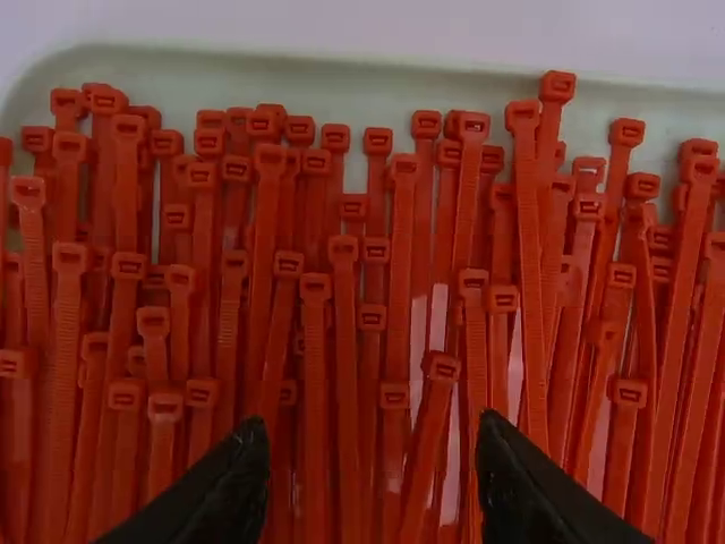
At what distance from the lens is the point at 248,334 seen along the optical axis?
0.13 metres

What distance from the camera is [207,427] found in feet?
0.43

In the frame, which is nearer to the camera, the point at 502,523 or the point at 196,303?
the point at 502,523

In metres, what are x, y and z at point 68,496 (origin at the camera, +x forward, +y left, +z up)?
(0.132, 0.091, -0.066)

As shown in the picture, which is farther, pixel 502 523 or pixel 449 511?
pixel 449 511

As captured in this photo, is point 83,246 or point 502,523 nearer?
point 502,523

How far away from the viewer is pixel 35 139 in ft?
0.45

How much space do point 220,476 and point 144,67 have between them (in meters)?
0.13

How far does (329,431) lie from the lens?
13.5cm

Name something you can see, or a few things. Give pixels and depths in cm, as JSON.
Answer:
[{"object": "pale tray", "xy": [341, 79], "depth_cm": 14.4}]

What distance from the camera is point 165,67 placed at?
0.14 m

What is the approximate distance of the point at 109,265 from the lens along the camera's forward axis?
0.431 feet

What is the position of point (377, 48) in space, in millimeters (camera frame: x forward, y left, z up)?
(145, -2, 75)

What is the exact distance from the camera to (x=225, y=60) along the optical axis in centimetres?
14.2

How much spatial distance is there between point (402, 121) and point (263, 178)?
50mm

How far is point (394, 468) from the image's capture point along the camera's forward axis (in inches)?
5.34

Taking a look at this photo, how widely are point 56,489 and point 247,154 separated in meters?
0.12

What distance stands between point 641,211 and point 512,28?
0.241ft
